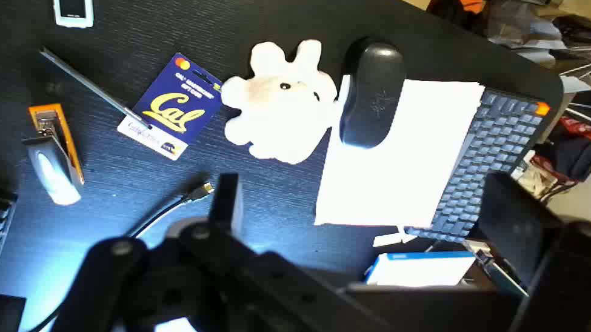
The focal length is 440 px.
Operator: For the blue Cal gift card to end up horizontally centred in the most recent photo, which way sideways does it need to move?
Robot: right
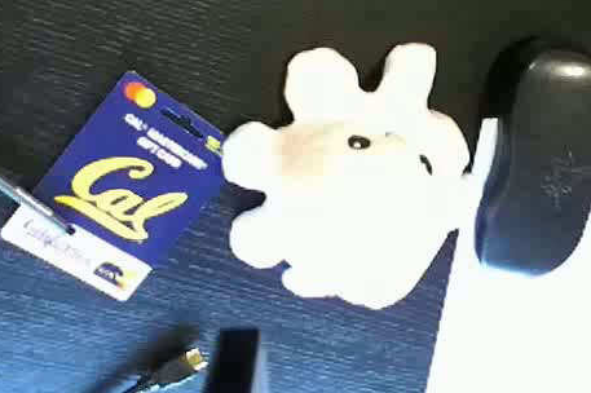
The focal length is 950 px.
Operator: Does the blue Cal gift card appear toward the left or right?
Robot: left
